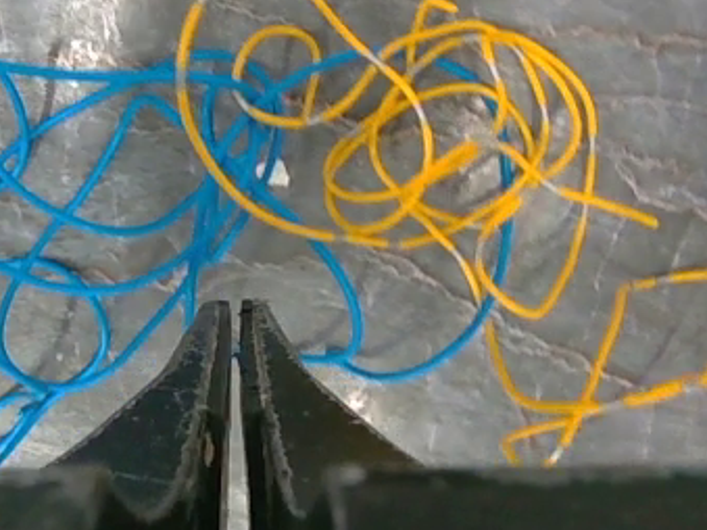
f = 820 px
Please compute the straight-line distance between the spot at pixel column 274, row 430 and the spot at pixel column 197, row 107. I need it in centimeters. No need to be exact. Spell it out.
ten centimetres
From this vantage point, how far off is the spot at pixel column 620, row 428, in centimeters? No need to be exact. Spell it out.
nineteen centimetres
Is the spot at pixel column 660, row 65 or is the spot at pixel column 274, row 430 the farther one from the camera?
the spot at pixel column 660, row 65
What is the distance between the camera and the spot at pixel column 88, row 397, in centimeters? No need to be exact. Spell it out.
nineteen centimetres
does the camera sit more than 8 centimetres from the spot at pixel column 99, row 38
yes
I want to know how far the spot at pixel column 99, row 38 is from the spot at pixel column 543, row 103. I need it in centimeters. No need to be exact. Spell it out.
nine centimetres
